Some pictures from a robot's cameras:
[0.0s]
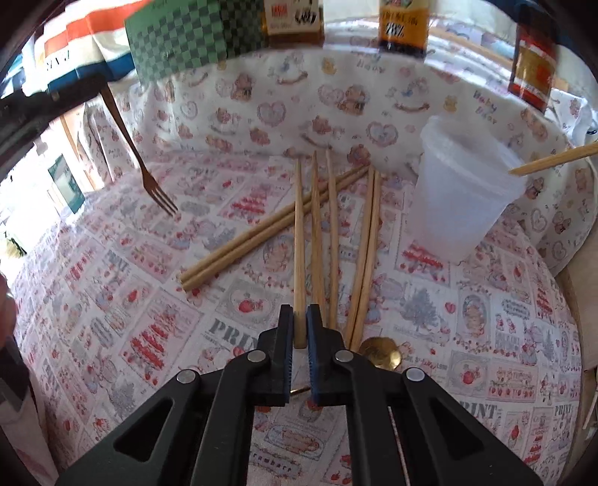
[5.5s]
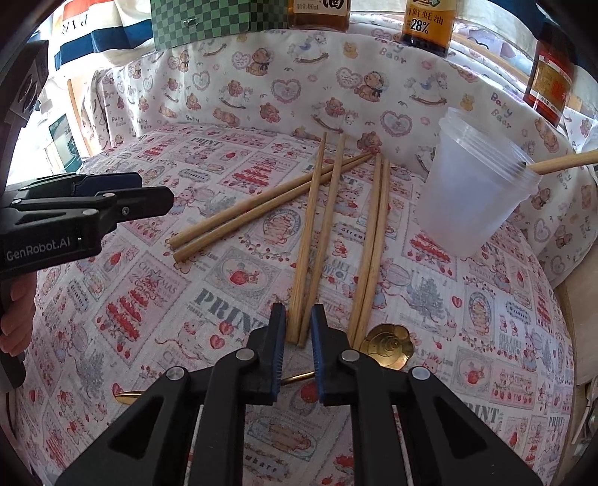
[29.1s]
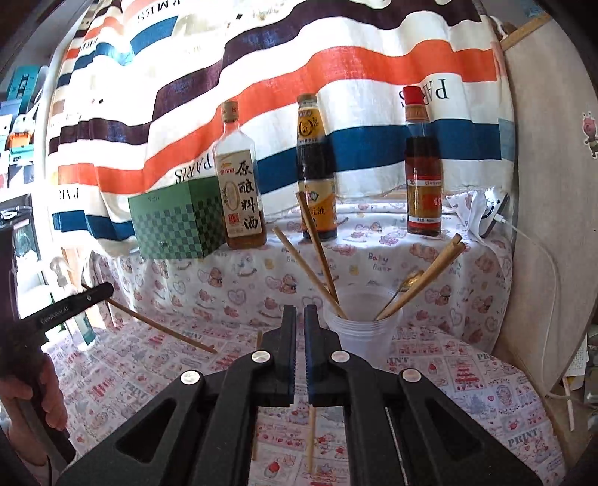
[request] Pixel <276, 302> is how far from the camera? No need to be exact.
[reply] 15 in
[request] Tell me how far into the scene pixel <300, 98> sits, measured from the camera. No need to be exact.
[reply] 12 in
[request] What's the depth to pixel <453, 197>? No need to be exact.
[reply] 14 in
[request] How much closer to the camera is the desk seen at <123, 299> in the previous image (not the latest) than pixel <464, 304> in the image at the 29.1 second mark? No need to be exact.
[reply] 7 in
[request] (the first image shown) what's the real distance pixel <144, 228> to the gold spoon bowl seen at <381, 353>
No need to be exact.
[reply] 10 in
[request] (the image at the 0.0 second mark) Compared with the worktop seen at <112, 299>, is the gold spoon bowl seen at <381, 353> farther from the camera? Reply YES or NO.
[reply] NO
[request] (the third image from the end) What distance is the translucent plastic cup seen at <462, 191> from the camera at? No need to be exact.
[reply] 5 in
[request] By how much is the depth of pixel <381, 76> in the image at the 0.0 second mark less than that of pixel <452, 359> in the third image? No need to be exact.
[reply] 3 in
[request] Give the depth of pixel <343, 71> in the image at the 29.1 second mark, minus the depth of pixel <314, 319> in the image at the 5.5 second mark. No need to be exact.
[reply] 6 in
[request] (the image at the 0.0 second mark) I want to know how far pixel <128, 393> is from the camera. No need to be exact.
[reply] 4 in
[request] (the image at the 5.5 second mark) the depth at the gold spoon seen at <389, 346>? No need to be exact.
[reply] 4 in
